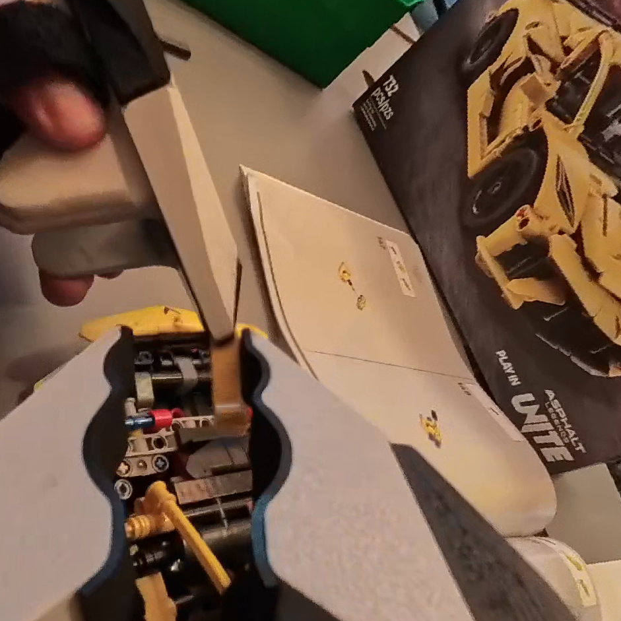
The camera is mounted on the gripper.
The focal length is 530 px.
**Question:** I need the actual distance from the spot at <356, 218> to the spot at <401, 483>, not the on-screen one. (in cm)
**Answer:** 38.8 cm

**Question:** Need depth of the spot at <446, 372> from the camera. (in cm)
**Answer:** 41.8 cm

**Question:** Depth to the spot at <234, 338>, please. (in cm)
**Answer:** 14.3 cm

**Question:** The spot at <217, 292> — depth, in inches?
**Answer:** 5.5 in

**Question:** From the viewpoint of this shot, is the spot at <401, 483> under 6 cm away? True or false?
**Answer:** False

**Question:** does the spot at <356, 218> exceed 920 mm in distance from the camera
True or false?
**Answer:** False

